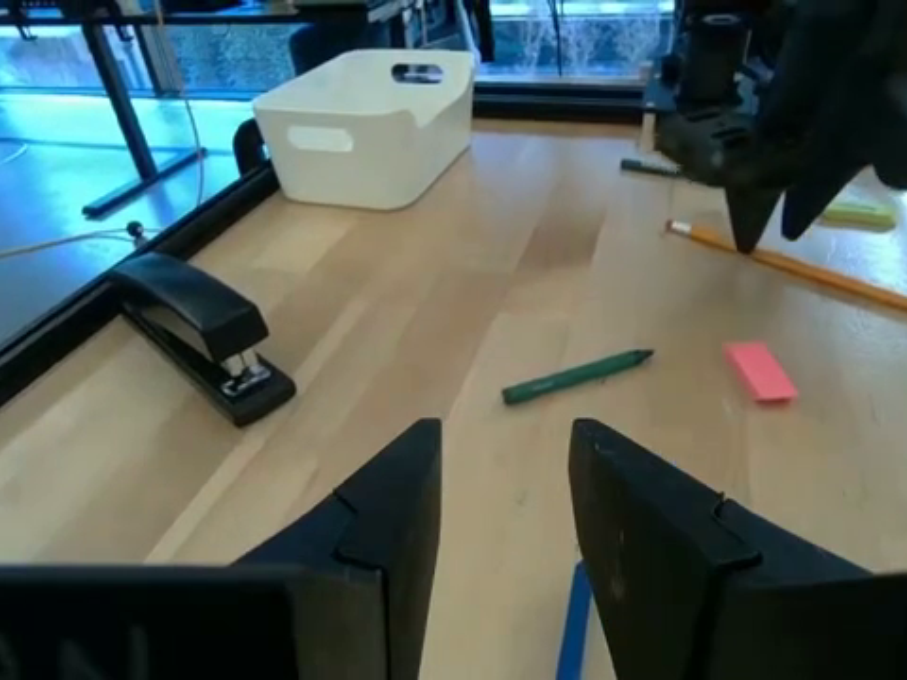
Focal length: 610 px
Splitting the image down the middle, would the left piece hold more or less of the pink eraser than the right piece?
Less
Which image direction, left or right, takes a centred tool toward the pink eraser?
Right
